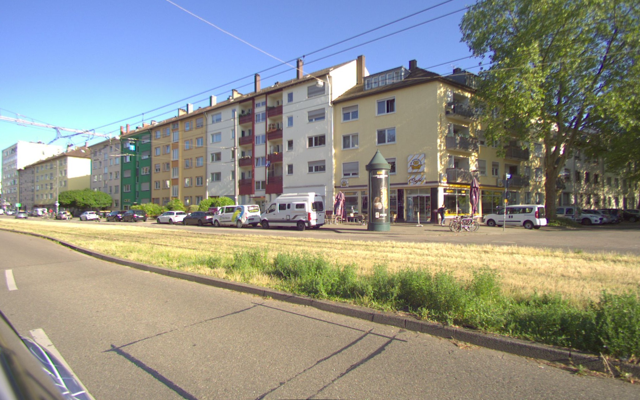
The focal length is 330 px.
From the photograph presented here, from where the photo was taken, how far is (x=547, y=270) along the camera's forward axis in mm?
6928

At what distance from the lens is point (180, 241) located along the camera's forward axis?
15563 mm

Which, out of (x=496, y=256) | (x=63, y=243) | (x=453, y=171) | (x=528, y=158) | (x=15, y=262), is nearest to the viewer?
(x=496, y=256)

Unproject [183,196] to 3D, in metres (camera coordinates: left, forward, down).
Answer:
(20.67, 52.20, -0.40)

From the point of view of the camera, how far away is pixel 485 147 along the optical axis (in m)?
33.1

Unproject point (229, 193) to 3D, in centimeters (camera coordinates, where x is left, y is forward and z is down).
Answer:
(1170, 4526, -67)

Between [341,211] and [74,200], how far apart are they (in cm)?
5835

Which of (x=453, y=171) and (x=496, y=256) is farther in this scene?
(x=453, y=171)

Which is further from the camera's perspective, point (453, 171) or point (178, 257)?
point (453, 171)

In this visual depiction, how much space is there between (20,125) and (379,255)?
24.3m

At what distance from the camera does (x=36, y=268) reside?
8869 millimetres

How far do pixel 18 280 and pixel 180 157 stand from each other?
48.5 meters

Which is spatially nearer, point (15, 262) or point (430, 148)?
point (15, 262)

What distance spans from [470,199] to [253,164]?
2548cm

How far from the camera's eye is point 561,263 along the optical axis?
7641mm

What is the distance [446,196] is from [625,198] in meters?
49.2

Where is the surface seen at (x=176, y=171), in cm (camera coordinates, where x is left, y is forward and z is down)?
(2218, 5333, -421)

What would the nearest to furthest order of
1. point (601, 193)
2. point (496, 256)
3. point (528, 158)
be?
point (496, 256)
point (528, 158)
point (601, 193)

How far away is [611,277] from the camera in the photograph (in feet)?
20.1

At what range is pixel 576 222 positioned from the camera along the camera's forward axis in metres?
28.7

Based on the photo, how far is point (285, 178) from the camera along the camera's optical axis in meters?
38.9

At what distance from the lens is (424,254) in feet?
32.7

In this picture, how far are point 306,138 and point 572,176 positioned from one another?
36759 mm
